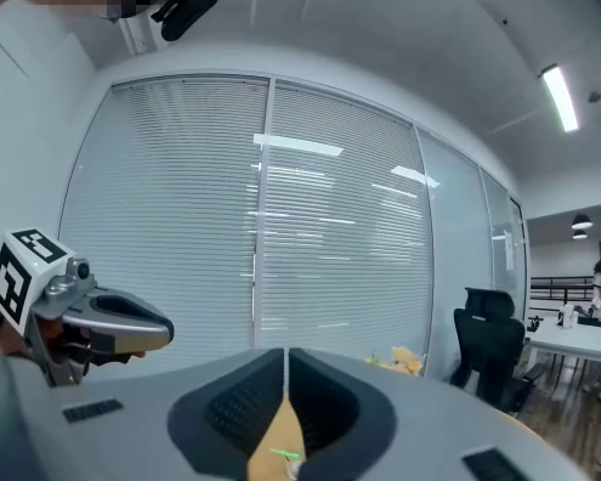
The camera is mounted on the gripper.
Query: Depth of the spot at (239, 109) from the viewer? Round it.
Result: 0.87 meters
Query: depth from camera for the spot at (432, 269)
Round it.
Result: 1.07 meters
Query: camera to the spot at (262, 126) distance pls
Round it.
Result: 0.89 meters
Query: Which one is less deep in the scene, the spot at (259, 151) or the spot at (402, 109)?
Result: the spot at (259, 151)
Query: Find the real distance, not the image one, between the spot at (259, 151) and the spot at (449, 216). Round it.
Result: 1.40 meters
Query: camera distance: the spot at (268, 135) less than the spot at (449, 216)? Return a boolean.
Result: true
